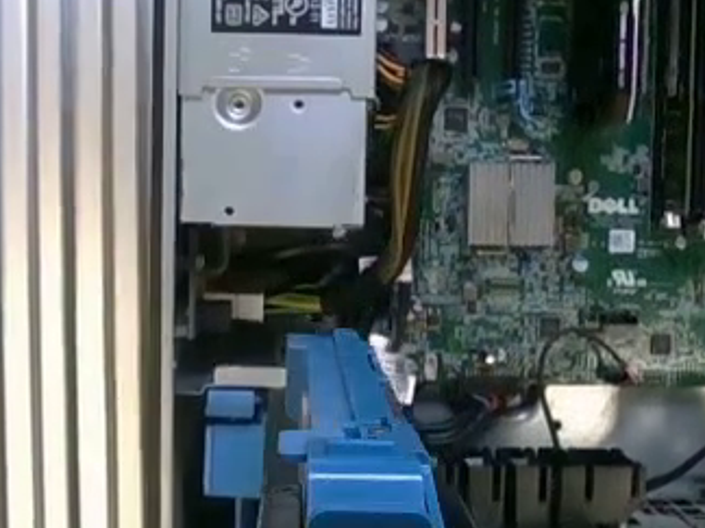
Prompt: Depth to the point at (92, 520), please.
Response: 46.7 cm.

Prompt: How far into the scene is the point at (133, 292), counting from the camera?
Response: 45.9 cm.

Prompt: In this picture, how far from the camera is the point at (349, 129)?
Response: 29.1 cm.

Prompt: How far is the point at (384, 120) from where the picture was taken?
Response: 40.8 cm.

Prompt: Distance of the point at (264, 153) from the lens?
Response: 28.9 cm.

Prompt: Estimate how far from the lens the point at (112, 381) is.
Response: 46.1 cm.

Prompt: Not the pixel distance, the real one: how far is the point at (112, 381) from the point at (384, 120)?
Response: 20.4 cm.

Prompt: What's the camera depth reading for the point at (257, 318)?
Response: 35.7 cm.

